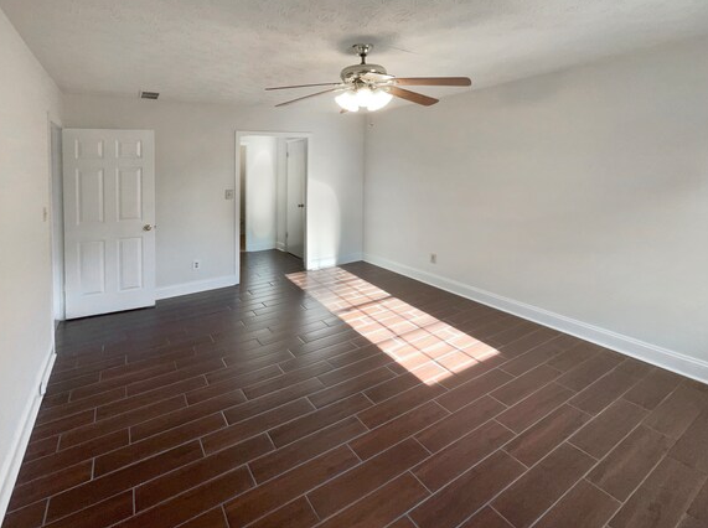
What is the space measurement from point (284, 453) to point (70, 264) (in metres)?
3.28

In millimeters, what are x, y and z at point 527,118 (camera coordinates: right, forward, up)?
(1707, 4051, 1437)

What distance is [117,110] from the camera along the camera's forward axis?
13.9 ft

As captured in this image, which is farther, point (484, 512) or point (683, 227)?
point (683, 227)

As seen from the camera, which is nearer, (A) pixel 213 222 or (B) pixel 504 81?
(B) pixel 504 81

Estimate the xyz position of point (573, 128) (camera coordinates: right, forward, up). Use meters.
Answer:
(1.96, 3.69, 1.21)

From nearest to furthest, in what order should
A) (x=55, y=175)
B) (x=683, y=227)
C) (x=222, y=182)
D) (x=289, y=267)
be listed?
(x=683, y=227)
(x=55, y=175)
(x=222, y=182)
(x=289, y=267)

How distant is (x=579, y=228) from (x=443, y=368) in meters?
1.86

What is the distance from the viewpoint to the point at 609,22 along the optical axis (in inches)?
102

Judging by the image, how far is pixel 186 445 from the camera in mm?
2184

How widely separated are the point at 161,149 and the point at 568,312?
4.68 metres

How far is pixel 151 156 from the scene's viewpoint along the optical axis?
13.8ft

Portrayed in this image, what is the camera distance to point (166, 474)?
197 centimetres

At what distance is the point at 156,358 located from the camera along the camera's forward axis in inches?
126

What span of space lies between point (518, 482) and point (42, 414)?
2784mm

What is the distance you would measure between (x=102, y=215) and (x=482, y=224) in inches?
163

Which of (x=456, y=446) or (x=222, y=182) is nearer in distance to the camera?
(x=456, y=446)

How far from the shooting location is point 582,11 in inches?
94.6

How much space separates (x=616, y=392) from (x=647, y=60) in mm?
2505

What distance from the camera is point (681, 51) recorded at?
300 centimetres

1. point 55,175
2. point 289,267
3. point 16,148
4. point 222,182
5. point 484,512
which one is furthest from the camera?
point 289,267

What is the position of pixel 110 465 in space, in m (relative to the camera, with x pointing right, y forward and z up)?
(-1.26, 2.01, -1.04)

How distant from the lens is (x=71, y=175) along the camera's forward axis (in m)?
3.87
